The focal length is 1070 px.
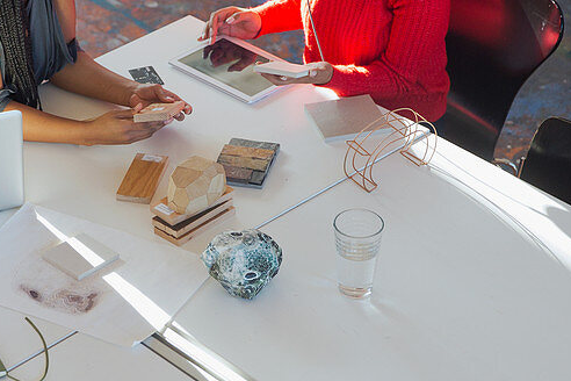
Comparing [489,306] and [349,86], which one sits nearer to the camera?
[489,306]

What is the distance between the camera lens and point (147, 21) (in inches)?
170

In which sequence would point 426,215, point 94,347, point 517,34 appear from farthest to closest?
point 517,34
point 426,215
point 94,347

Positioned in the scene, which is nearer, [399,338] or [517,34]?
[399,338]

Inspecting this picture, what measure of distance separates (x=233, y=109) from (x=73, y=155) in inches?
15.7

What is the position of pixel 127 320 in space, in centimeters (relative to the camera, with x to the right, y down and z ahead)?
(-29, 23, 192)

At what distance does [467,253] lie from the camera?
2099 mm

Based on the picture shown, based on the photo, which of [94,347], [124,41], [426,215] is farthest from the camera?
[124,41]

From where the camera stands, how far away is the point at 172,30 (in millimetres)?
2820

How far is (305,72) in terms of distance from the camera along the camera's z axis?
2.54 meters

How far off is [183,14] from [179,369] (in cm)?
281

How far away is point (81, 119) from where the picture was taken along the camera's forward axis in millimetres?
2479

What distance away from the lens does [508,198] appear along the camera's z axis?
88.8 inches

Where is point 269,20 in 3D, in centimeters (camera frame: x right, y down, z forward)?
(-4, -46, 292)

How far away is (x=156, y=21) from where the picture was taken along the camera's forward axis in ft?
14.2

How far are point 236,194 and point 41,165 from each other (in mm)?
439

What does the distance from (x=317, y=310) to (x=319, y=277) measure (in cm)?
9

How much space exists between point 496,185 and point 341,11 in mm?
708

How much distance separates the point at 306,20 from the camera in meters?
2.86

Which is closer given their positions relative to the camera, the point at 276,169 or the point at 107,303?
the point at 107,303

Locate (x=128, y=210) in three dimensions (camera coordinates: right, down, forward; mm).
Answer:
(-323, 42, 2183)

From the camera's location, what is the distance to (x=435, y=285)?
2022 millimetres

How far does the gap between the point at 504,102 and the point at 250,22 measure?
68cm
